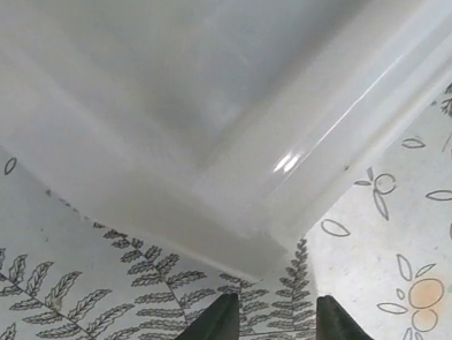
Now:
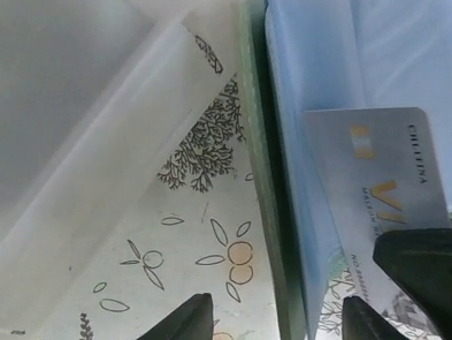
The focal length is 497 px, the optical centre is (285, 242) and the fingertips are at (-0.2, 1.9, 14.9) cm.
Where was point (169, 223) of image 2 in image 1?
[410, 145]
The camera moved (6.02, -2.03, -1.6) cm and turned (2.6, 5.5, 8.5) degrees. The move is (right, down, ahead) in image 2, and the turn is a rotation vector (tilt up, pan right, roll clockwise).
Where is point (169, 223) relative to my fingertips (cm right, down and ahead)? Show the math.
In image 1: (410, 145)
Lens distortion: small
With the camera's turn undone = (410, 145) rotated by (-2.6, -5.5, -8.5) degrees = (346, 156)
Parallax in x = 346 − 169 = 177 px
Pixels from centre = 346 − 285 = 61 px
Depth = (focal length × move right − pixels from centre × move ahead) ÷ parallax = (497 × 6.02 − 61 × (-1.6)) ÷ 177 = (2991.94 − (-97.6)) ÷ 177 = 3089.54 ÷ 177 = 17.5 cm
Right of the camera = (x − centre x) × depth ÷ focal length = (169 − 285) × 17.5 ÷ 497 = -4.1 cm
Down from the camera = (y − centre y) × depth ÷ focal length = (223 − 242) × 17.5 ÷ 497 = -0.7 cm
From the fingertips = (right, down, depth) − fingertips = (-4.1, -0.7, 17.5) − (-0.2, 1.9, 14.9) = (-3.9, -2.6, 2.6) cm
Would the fingertips close on that exact spot? no
